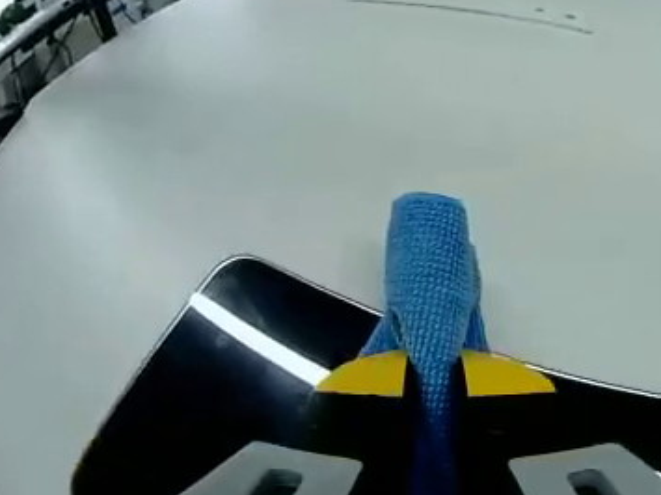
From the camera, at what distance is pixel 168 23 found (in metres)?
0.54

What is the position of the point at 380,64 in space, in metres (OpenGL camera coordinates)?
(0.037, 0.146, -0.288)

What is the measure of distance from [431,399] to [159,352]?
0.399 ft

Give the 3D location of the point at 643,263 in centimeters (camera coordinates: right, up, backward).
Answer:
(13.6, -1.4, -13.4)

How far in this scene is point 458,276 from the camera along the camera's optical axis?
10.9 centimetres

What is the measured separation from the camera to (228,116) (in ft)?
0.92

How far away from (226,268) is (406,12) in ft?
1.13

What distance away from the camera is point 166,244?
0.21 meters

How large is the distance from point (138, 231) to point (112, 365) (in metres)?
0.09

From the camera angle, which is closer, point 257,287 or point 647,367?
point 647,367

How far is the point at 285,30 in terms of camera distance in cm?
38.3

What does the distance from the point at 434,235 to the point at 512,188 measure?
3.65 inches

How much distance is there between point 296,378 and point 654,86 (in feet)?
1.04

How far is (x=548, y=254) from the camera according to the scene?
0.15m

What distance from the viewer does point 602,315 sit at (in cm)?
12.8

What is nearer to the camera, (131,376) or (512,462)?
(512,462)

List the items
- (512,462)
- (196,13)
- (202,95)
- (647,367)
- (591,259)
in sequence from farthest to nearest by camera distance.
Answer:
(196,13)
(202,95)
(591,259)
(647,367)
(512,462)

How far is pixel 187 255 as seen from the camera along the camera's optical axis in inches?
7.84

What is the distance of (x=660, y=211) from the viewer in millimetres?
146

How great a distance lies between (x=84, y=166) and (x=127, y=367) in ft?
0.69

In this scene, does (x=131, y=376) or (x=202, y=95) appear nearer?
(x=131, y=376)

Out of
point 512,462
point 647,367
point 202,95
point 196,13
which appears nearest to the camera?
point 512,462

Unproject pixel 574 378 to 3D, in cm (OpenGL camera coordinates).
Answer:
(8.2, -5.1, -11.4)
